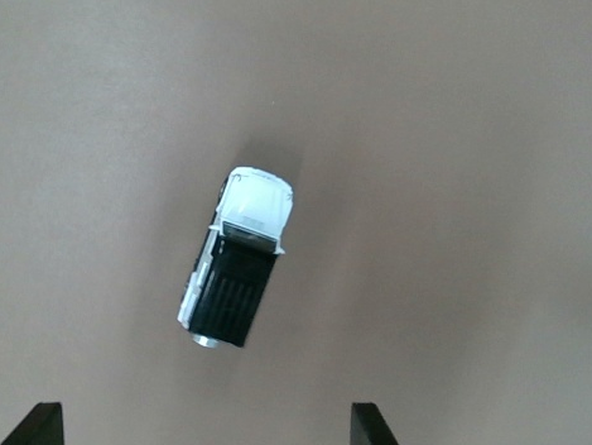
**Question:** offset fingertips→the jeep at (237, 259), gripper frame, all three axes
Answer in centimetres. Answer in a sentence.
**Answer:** The fingertips need to go 0.9 centimeters right, 2.5 centimeters up and 17.7 centimeters forward.

